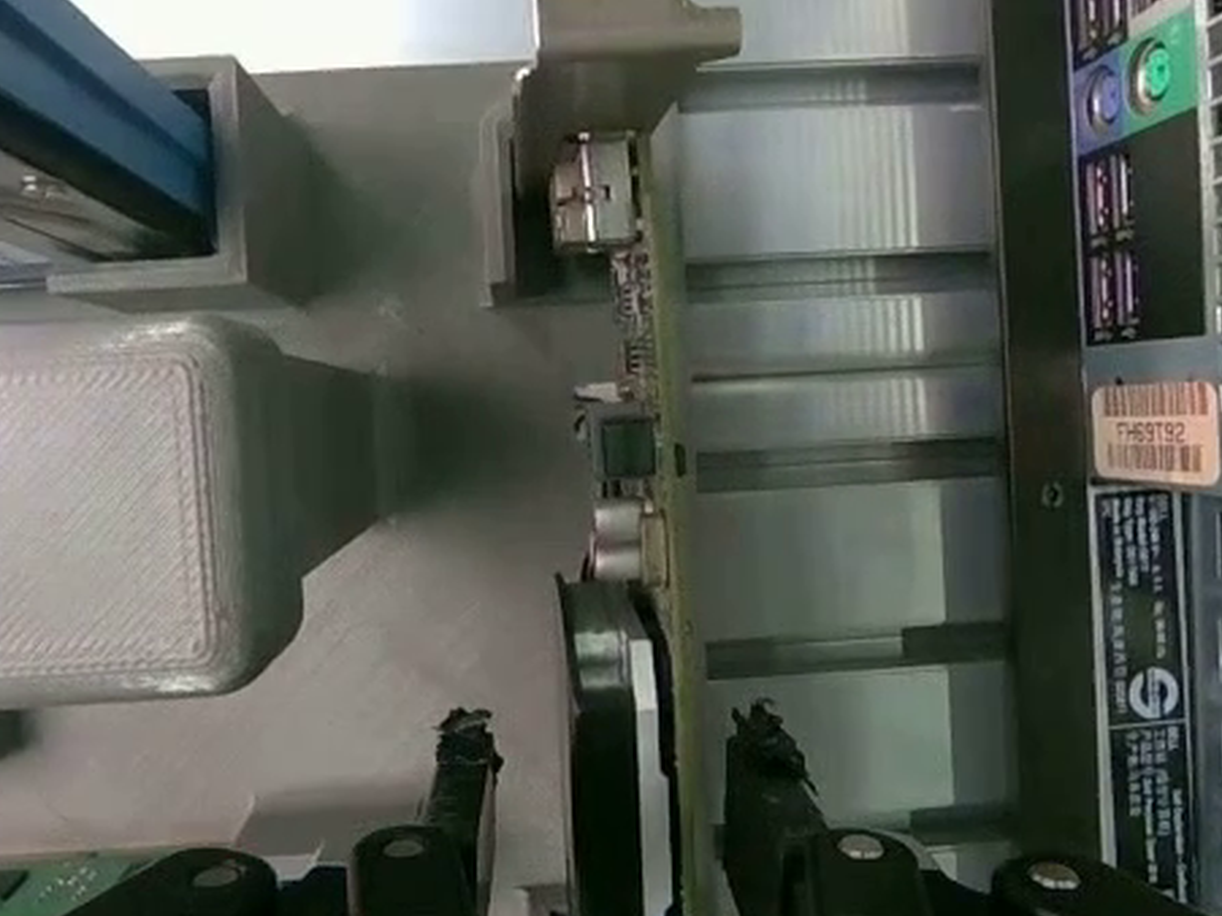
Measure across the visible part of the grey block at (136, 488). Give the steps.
Real size ≈ 2.8 cm
Endpoints: (125, 319), (151, 700)
Apparent size = √((151 - 125)² + (700 - 319)²) = 382 px
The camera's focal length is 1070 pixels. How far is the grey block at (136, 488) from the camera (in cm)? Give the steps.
Depth = focal length · real size / apparent size = 1070 · 2.8 / 382 = 7.8 cm
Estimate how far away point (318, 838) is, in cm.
21.7
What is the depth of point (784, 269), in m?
0.223
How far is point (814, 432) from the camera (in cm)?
22.5
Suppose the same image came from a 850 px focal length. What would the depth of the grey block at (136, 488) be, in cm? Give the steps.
Depth = focal length · real size / apparent size = 850 · 2.8 / 382 = 6.2 cm
